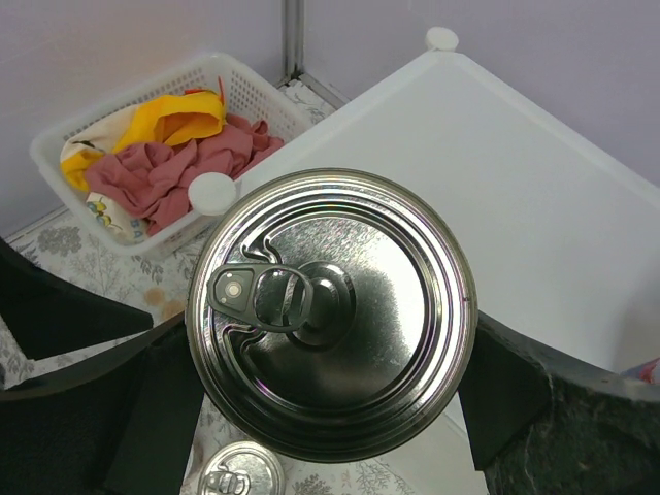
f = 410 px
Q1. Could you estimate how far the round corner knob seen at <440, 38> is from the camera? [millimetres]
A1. 425 millimetres

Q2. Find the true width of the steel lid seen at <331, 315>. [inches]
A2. 3.2 inches

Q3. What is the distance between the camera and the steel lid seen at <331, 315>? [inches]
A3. 4.7 inches

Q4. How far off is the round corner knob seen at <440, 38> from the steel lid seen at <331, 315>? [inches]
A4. 16.1 inches

